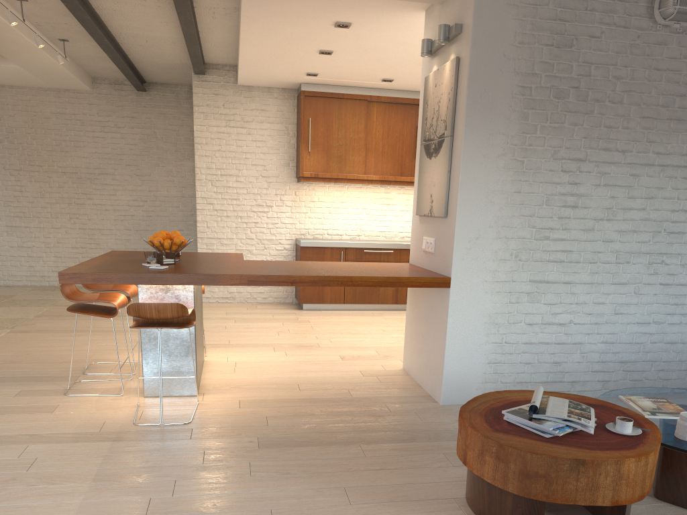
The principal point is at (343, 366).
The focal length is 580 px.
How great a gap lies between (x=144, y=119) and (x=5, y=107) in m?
1.92

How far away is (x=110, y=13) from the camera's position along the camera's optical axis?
18.1 ft

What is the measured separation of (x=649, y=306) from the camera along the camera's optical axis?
4.32m

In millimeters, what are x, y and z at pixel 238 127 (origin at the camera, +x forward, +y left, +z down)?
(7606, 1365, -3106)

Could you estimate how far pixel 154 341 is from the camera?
4.07m

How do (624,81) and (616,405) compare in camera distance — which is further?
(624,81)

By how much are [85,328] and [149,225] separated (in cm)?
341

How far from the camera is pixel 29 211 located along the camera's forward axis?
8816 millimetres

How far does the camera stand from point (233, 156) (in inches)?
302

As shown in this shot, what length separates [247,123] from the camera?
7.61m

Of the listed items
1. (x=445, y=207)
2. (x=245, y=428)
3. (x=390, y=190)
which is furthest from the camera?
(x=390, y=190)

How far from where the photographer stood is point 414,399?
433cm

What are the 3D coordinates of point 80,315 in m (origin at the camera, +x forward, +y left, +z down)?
(6.96, 3.12, -0.61)

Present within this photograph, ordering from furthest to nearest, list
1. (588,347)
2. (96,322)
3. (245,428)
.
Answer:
1. (96,322)
2. (588,347)
3. (245,428)

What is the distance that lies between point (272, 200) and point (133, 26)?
2613mm

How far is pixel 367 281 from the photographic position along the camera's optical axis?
388cm

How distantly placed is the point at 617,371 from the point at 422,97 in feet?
8.44

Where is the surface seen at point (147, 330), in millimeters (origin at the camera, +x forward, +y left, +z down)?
(4039, 1350, -250)

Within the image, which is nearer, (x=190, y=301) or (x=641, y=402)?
(x=641, y=402)

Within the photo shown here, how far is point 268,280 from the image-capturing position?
12.4 feet

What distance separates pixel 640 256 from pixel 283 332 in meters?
3.61

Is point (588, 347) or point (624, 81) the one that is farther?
point (588, 347)

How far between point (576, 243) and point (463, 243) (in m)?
0.83
